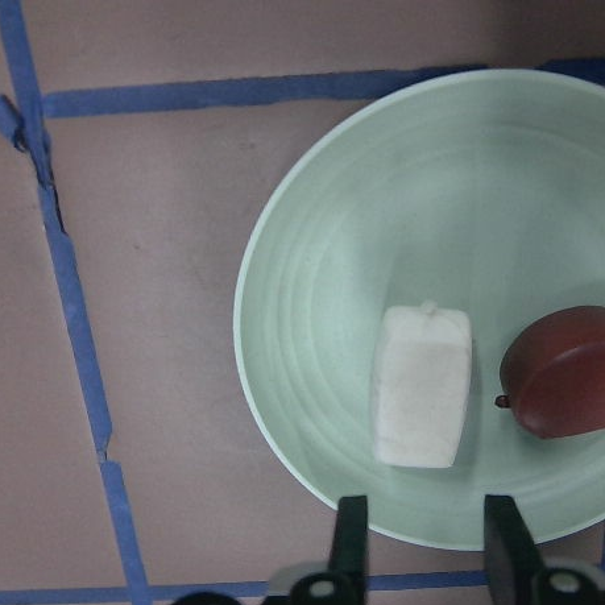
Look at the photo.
How big is the sideways gap from the hand to the pale green plate seen at (508, 197), and which way?
[A] 0.039 m to the right [B] 0.039 m to the left
Answer:
[A]
Is the gripper going to be short of the pale green plate seen at (508, 197) even after moving 0.04 m in the direction it points?
[A] Yes [B] No
Answer:
[A]
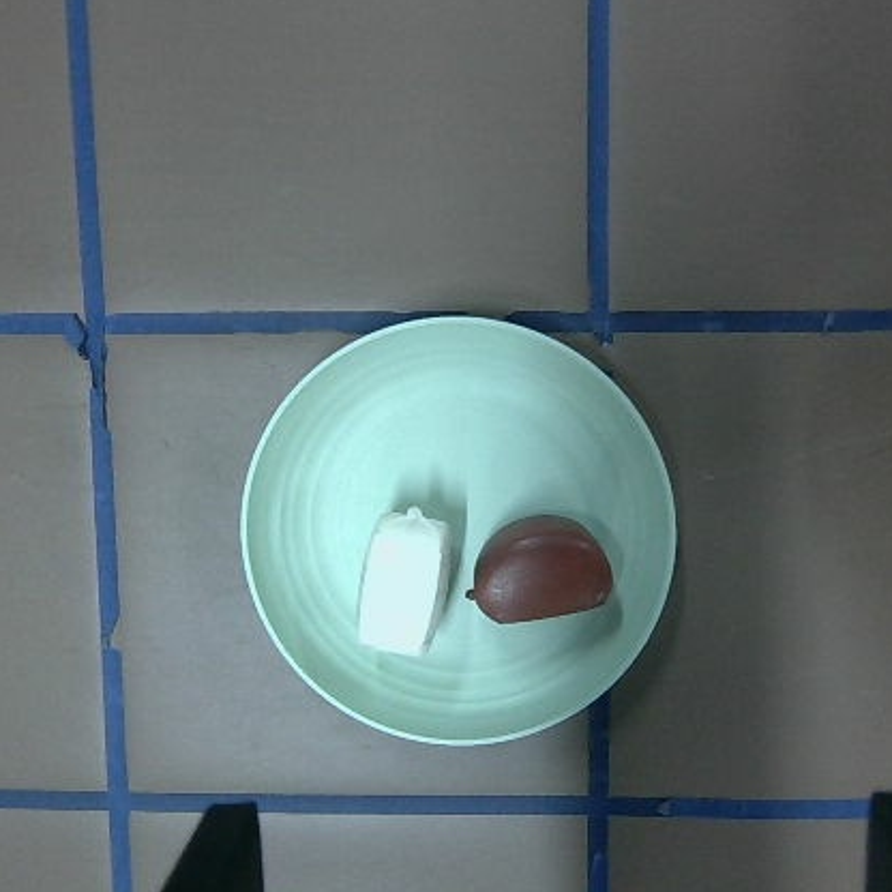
How big is the sideways gap from the hand to the pale green plate seen at (470, 419), and which way? [metres]
Answer:
0.019 m to the left.
Is the gripper going to be short of the pale green plate seen at (470, 419) even after moving 0.15 m in the direction it points?
[A] Yes [B] No
Answer:
[A]
